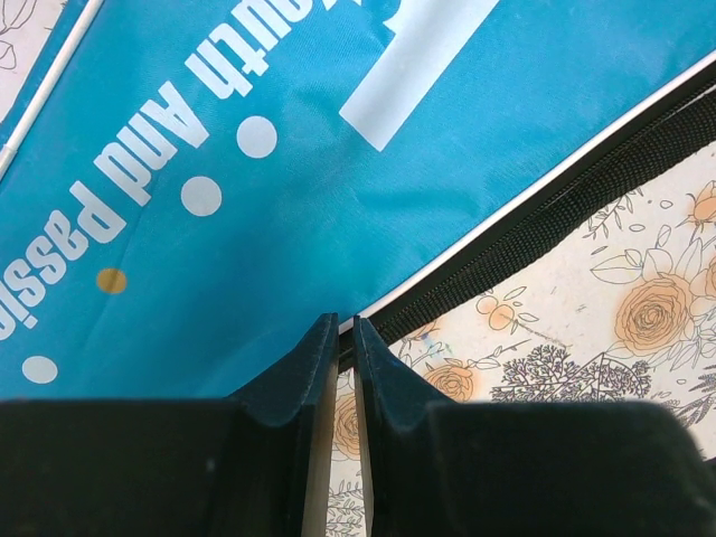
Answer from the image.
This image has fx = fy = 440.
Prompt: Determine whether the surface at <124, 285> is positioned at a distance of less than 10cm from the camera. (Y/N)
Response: N

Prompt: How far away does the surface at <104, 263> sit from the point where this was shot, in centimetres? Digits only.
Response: 16.3

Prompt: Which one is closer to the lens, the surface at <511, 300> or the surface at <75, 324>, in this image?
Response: surface at <75, 324>

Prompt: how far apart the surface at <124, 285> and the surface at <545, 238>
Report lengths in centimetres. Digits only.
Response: 16.9

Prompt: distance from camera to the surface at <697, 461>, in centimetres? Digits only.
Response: 3.1

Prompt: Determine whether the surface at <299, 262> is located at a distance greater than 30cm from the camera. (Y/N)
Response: N

